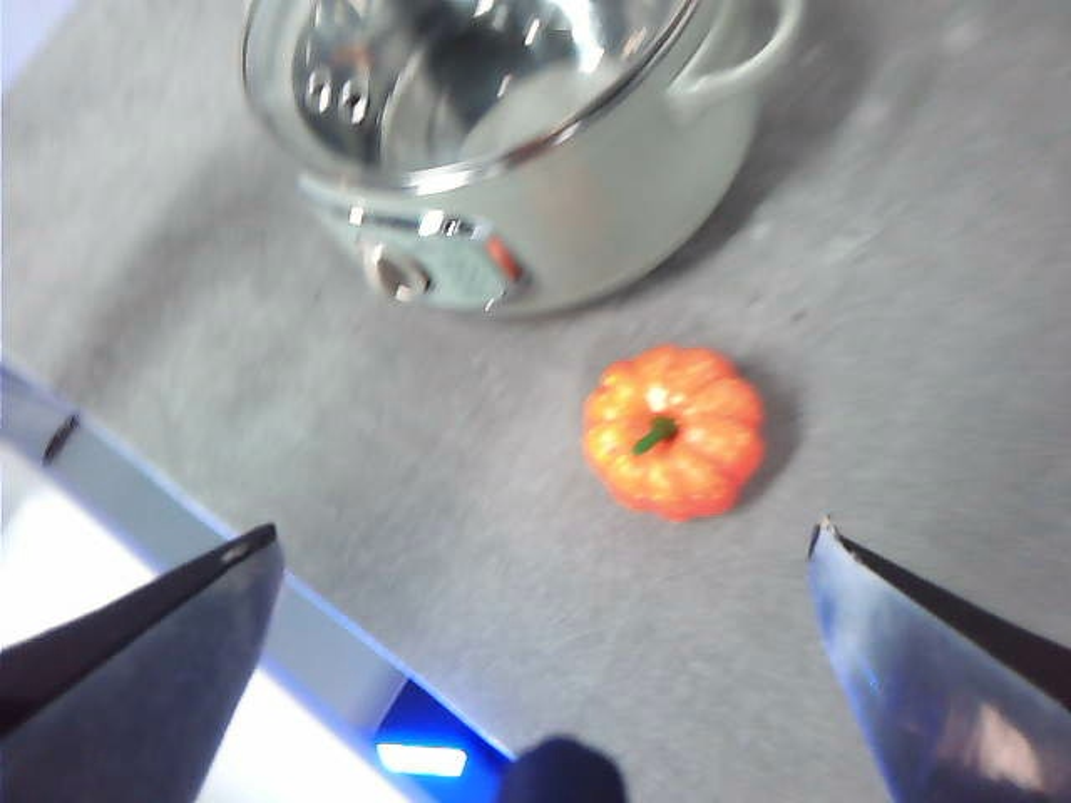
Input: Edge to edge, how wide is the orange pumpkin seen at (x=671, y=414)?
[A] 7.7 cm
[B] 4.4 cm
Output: A
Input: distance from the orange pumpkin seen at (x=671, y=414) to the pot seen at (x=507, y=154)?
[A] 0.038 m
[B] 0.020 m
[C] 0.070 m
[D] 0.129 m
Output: D
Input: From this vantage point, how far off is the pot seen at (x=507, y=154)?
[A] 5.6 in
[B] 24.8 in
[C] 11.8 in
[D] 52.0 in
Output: C
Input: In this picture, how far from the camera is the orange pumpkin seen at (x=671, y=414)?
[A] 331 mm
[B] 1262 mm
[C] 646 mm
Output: A
